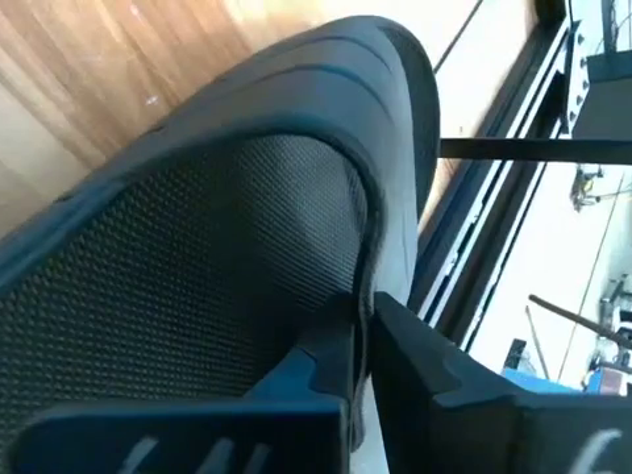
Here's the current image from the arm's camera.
Query: whether the surface at [493, 28] is farther from the viewer than the surface at [523, 443]
Result: Yes.
Query: whether the surface at [336, 362] is farther from the viewer than the surface at [502, 40]
Result: No.
Query: whether the surface at [36, 44] is farther from the viewer than the surface at [469, 391]
Result: Yes.
Query: Looking at this photo, what's the depth of the surface at [113, 285]?
Result: The surface at [113, 285] sits 99 millimeters from the camera.
Query: How far is the surface at [502, 40] from the surface at [336, 362]?
Result: Measured in 3D, the distance from the surface at [502, 40] to the surface at [336, 362] is 285 millimeters.
Query: Any idea how far the surface at [523, 443] is from the surface at [36, 44]?
Result: The surface at [523, 443] and the surface at [36, 44] are 119 millimeters apart.
